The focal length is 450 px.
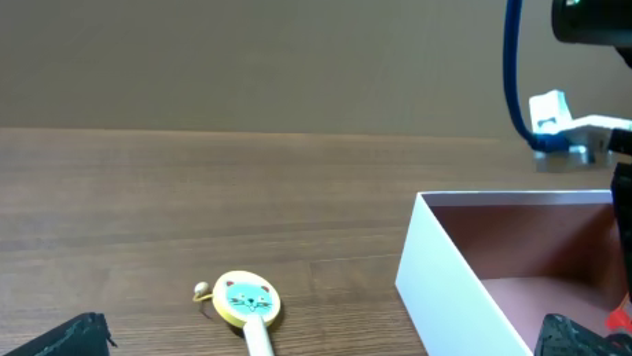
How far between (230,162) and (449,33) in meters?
0.335

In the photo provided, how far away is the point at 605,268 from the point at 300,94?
398 mm

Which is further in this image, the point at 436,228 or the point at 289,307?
the point at 289,307

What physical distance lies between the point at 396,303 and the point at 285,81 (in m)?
0.341

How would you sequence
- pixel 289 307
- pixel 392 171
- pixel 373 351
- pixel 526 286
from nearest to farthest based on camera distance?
pixel 373 351, pixel 289 307, pixel 526 286, pixel 392 171

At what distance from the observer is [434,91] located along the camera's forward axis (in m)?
0.629

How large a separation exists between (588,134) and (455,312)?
0.461ft

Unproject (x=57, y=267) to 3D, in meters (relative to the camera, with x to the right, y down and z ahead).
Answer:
(-0.201, 0.069, 0.349)

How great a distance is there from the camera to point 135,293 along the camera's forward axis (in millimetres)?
334

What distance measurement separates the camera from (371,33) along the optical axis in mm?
573

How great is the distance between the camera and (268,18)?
1.779 feet

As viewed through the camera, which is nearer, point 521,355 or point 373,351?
point 521,355

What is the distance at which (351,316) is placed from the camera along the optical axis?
1.099 feet

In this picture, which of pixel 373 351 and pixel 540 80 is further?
pixel 540 80

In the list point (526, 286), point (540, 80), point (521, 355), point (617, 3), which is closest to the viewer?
point (521, 355)

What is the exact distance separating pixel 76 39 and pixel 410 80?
0.419m

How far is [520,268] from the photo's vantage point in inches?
15.08

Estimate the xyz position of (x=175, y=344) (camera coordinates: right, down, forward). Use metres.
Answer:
(-0.093, 0.111, 0.298)

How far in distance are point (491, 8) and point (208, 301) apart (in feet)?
1.669

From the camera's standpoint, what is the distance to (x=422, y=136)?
0.662 m

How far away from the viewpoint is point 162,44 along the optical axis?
537 millimetres

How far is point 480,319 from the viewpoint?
0.802ft

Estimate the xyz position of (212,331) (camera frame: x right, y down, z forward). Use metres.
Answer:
(-0.072, 0.106, 0.310)
